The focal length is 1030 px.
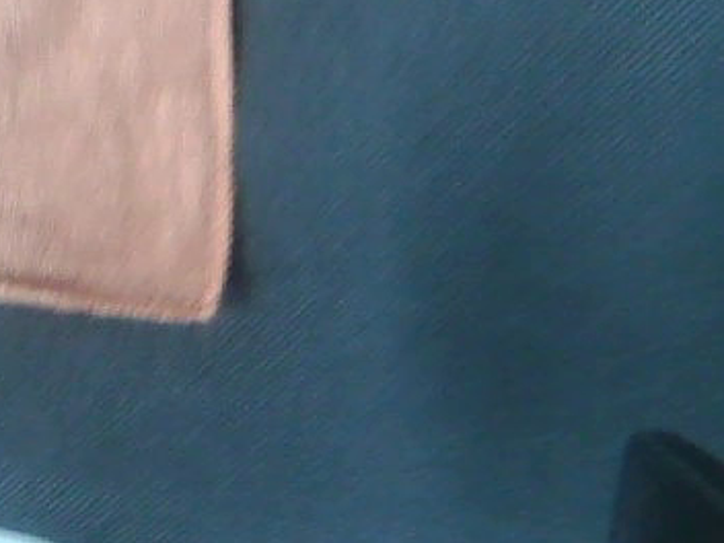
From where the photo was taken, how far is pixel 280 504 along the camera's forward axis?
24.4 centimetres

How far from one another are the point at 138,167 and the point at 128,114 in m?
0.013

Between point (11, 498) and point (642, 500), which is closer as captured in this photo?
point (642, 500)

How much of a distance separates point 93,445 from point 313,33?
0.374ft

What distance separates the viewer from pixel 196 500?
9.79 inches

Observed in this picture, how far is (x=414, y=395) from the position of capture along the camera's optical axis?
233 millimetres

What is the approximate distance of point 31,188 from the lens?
0.248 m

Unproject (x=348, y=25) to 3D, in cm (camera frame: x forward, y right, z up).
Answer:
(22.8, -0.3, 5.4)

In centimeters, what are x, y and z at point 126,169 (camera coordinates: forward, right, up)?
(24.3, -5.6, 2.4)

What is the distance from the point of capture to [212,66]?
0.235 metres

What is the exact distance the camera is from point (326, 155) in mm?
232

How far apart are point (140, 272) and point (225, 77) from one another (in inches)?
2.01

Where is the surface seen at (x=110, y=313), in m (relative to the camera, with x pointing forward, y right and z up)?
(0.248, -0.062, -0.010)

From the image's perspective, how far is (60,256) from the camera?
249 mm

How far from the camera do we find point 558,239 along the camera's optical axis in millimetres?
223

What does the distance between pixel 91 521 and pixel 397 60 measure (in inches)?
5.36

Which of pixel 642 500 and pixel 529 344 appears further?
pixel 529 344

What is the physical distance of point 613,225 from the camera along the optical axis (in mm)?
220

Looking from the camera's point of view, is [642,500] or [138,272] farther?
[138,272]

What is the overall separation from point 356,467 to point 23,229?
10.0cm

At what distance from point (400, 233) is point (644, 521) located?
122mm
